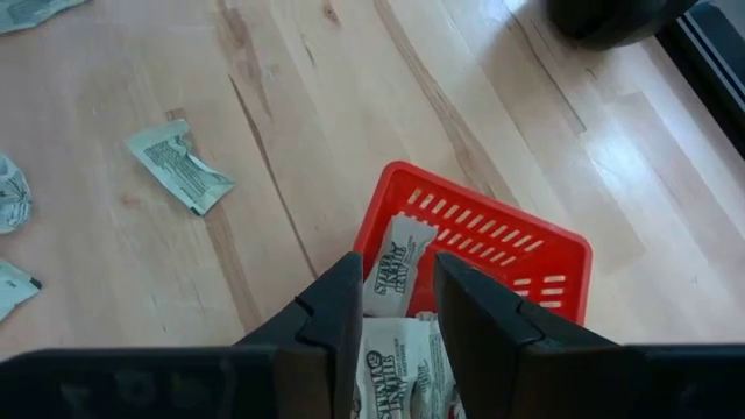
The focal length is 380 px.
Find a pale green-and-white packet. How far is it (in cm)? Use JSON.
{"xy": [198, 184], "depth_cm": 21.0}
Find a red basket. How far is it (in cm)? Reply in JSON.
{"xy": [520, 249], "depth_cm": 20.6}
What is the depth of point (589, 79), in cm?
30.0
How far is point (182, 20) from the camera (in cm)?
24.4
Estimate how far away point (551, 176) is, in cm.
26.3
